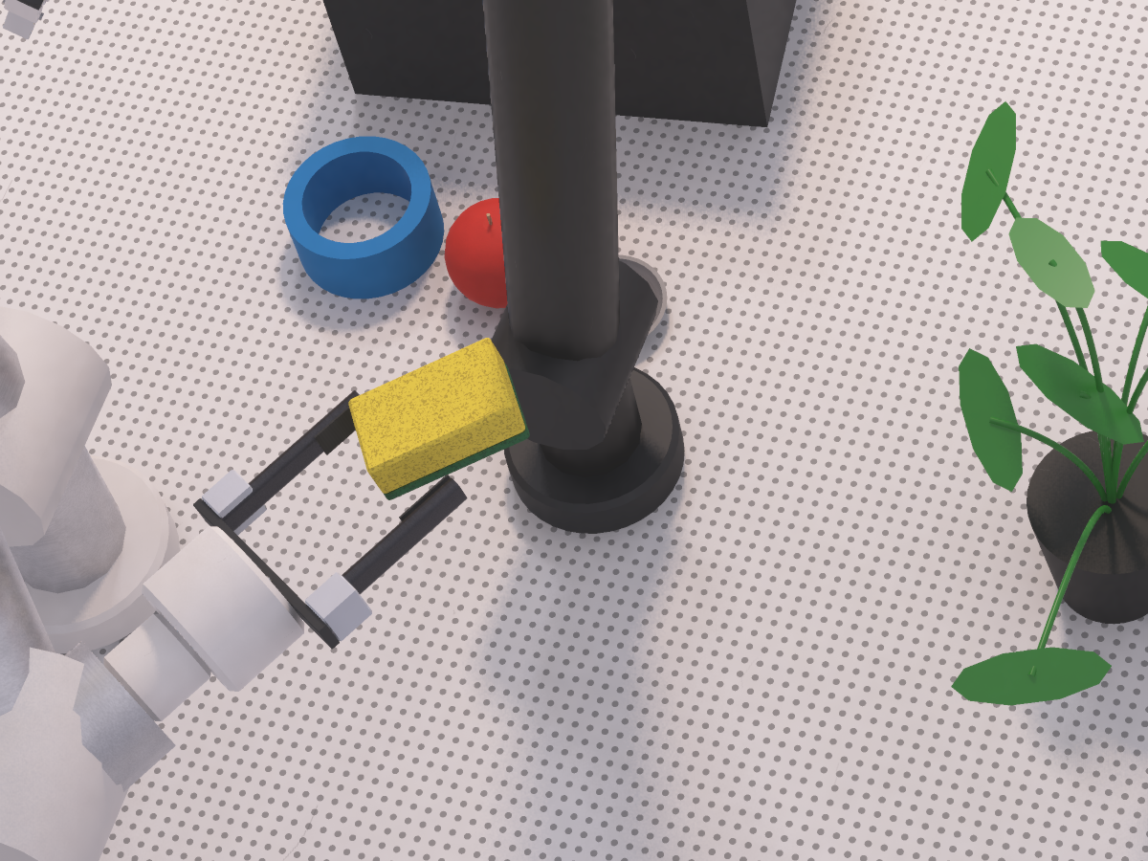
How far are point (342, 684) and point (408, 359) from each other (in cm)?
24.5

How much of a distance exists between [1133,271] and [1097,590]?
0.195 meters

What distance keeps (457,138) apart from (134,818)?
544 millimetres

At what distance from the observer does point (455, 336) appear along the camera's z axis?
2.107 m

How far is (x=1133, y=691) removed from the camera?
6.210 feet

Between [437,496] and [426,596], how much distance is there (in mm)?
297

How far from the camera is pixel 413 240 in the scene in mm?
2106

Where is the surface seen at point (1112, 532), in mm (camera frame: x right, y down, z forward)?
(318, 60, 1850)

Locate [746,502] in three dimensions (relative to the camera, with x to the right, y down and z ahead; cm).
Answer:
(11.1, 4.6, 200.4)

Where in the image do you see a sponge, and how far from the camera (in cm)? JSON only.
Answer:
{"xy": [438, 419], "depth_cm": 173.9}

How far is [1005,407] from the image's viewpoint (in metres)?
1.836

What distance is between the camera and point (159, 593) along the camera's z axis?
5.590ft

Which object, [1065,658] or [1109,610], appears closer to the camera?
[1065,658]

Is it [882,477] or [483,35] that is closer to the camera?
[882,477]

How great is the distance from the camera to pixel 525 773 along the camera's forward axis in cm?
192.7

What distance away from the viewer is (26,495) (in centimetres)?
185.5

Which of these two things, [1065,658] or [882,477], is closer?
[1065,658]

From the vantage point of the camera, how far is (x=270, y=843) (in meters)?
1.928
